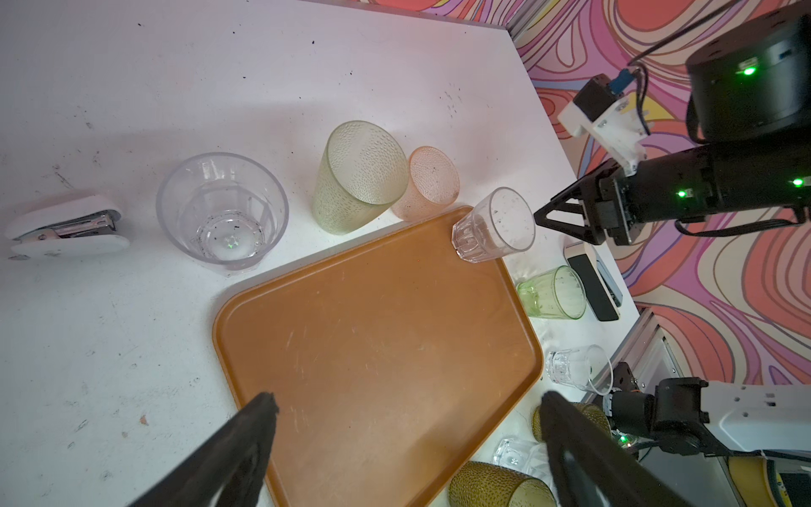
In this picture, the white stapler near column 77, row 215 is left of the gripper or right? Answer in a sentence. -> With respect to the fingers, the white stapler near column 77, row 215 is located on the left.
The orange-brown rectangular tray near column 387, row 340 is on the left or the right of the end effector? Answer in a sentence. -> The orange-brown rectangular tray near column 387, row 340 is positioned to the gripper's left.
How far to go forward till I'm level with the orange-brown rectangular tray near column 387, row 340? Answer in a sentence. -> In the pointing direction, the distance still to close between the jaws and the orange-brown rectangular tray near column 387, row 340 is 19 cm.
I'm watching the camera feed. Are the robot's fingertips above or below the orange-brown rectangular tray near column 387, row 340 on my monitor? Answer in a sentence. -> In the picture, the robot's fingertips are below the orange-brown rectangular tray near column 387, row 340.
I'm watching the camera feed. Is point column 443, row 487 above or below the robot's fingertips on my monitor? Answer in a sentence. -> In the picture, point column 443, row 487 is below the robot's fingertips.
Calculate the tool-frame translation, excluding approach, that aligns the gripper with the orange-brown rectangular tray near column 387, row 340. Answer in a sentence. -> The in-plane displacement from the gripper axis to the orange-brown rectangular tray near column 387, row 340 amounts to 2 cm to the left and 15 cm down.
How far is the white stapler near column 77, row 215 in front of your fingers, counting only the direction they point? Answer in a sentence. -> In the pointing direction, the distance still to close between the jaws and the white stapler near column 77, row 215 is 15 cm.
